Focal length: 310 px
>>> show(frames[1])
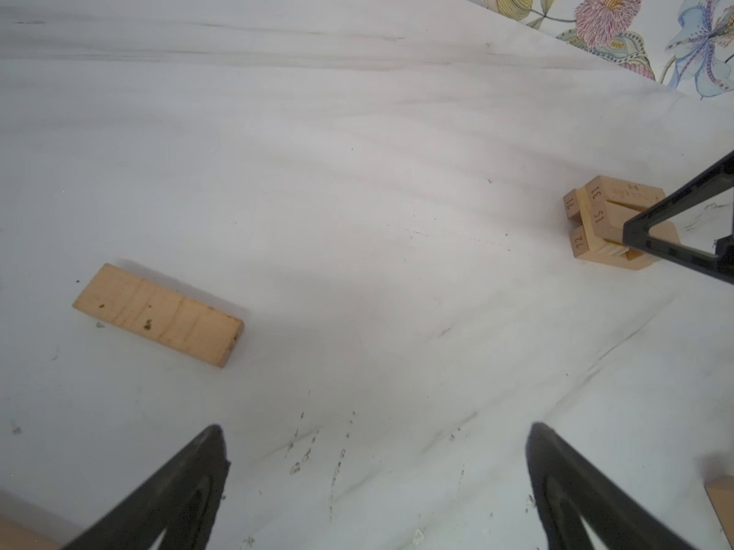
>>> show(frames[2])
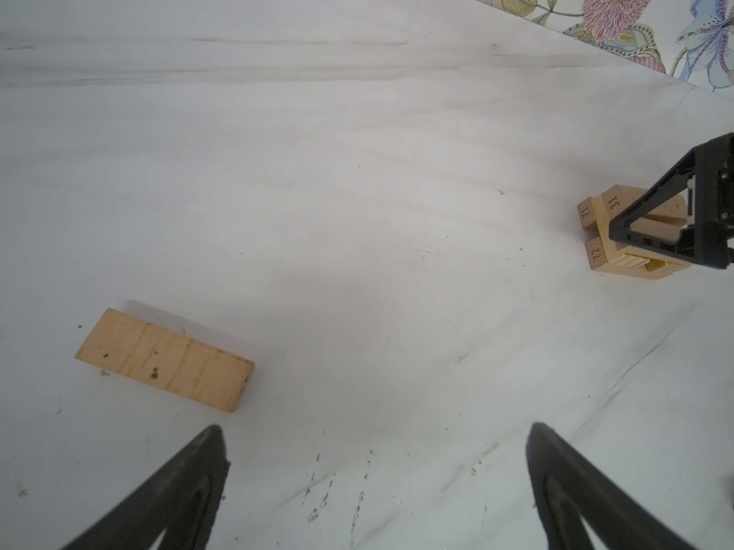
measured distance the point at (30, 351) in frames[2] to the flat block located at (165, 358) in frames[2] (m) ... 0.066
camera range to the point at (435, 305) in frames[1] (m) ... 0.222
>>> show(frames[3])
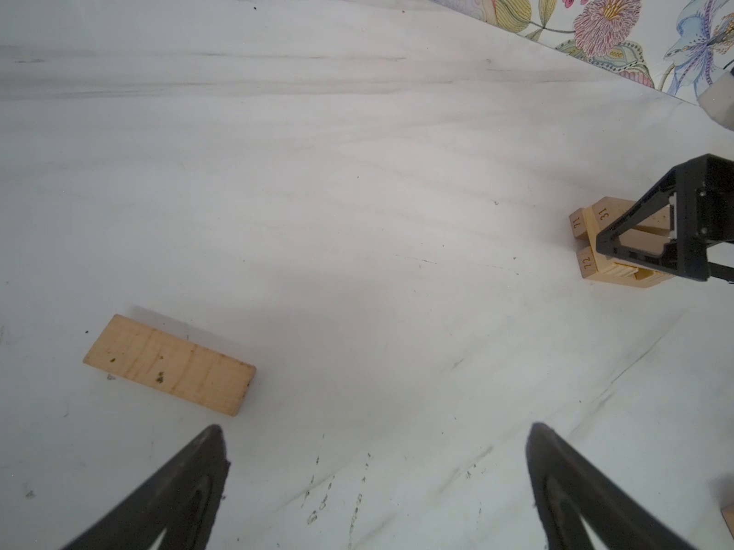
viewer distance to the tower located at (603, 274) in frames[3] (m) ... 0.263
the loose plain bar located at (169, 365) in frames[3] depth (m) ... 0.163
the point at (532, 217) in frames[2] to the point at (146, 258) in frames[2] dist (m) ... 0.292
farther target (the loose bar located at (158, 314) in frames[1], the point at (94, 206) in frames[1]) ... point at (94, 206) in frames[1]
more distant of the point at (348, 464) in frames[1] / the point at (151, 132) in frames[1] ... point at (151, 132) in frames[1]
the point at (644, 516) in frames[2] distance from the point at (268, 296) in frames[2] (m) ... 0.179
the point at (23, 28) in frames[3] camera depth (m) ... 0.229
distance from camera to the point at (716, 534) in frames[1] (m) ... 0.213
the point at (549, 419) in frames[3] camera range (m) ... 0.216
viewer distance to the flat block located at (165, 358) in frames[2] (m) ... 0.158
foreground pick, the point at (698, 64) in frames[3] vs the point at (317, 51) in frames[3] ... point at (317, 51) in frames[3]
